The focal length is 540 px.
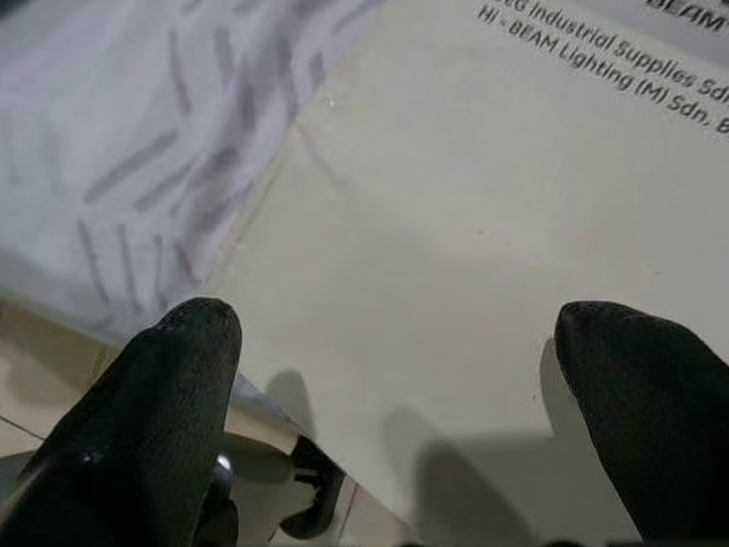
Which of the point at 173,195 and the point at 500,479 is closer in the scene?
the point at 500,479

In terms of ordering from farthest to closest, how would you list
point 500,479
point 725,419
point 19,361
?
point 19,361
point 500,479
point 725,419

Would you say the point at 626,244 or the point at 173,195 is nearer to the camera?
the point at 626,244

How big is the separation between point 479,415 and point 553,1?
107 mm

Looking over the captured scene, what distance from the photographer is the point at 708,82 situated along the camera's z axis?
0.13 metres

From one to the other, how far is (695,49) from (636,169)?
0.111ft

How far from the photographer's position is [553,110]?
0.13 meters

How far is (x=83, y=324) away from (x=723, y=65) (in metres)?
0.18

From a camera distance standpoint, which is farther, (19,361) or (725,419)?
(19,361)

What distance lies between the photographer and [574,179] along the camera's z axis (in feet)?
0.42

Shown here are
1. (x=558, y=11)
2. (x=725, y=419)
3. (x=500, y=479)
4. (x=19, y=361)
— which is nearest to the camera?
(x=725, y=419)

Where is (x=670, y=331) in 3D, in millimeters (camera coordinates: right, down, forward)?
(45, 9, 79)

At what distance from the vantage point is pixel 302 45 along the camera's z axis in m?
0.16

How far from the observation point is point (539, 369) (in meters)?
0.12

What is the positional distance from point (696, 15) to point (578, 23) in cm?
2.7

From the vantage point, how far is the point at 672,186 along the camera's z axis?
12.2 cm

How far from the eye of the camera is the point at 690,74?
127 mm

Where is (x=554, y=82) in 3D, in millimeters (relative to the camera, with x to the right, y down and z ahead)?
(48, -48, 135)

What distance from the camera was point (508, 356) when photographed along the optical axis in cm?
12.1

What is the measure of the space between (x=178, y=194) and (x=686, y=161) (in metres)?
0.13

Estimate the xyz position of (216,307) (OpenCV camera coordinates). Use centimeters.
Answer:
(-2.7, 0.6, 9.9)

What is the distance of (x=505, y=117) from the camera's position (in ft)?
0.44

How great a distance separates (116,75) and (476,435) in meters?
0.15
